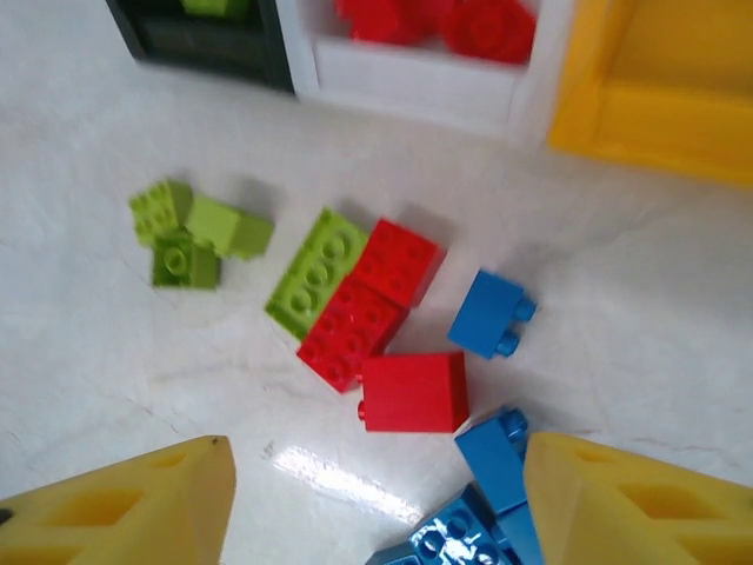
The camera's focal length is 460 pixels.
Q: Without touching the camera, which way should the blue brick at (495, 303) be moved sideways so that it's centred horizontally in the frame?
A: left
Q: To bring the blue brick at (495, 303) to the lime green lego at (327, 256), should the robot move it toward the left or the right side of the image?
A: left
Q: Tell me: left or right, which way does the lime brick at (184, 265) have to move in this photo to be in line with the gripper?
A: right
